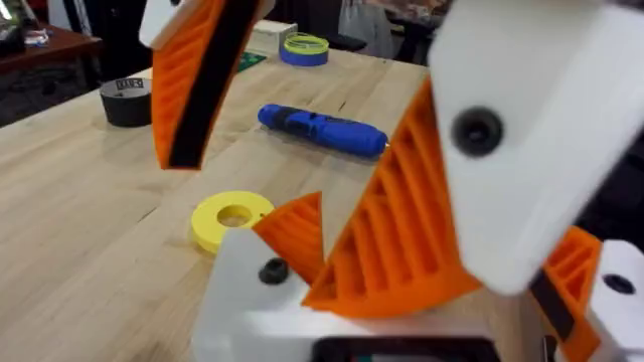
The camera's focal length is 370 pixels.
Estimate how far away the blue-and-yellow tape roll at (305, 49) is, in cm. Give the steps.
Real span ≈ 11.4 cm
Edge pixels: (279, 47), (327, 53)
Apparent span = √((327 − 279)² + (53 − 47)²) = 48 px
Depth = focal length × real span / apparent span = 370 × 11.4 / 48 = 87.9 cm
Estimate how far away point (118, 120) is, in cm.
56.0
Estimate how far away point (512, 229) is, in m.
0.077
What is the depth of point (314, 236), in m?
0.129
